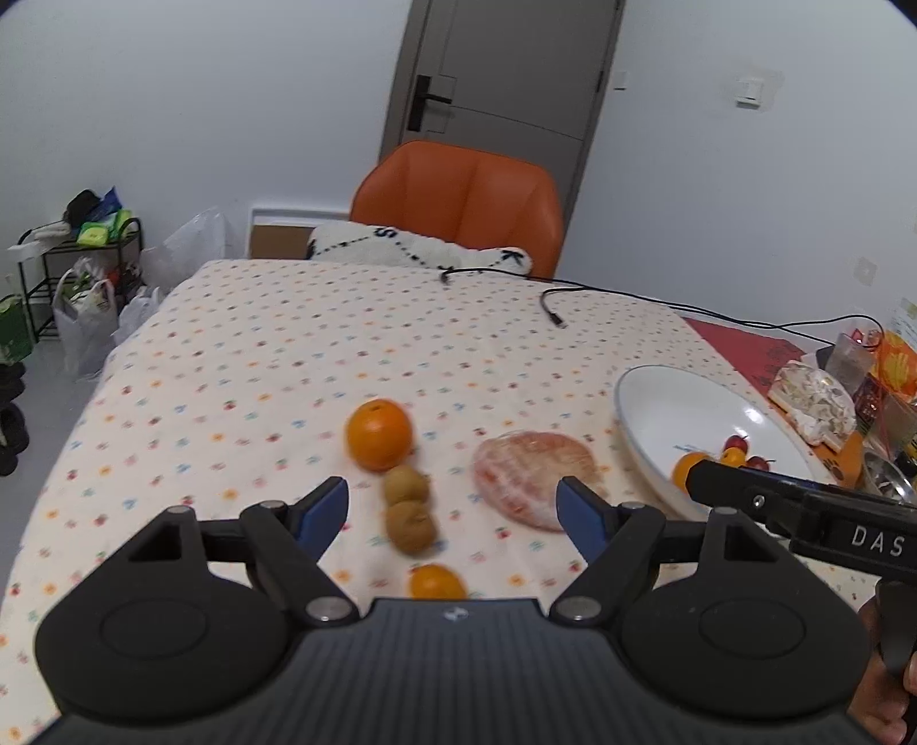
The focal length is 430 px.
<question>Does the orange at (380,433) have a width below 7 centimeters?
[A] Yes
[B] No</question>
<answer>[A]</answer>
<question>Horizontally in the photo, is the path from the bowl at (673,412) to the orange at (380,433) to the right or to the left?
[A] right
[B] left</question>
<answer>[B]</answer>
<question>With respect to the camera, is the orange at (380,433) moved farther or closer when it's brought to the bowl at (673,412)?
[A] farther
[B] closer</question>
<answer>[A]</answer>
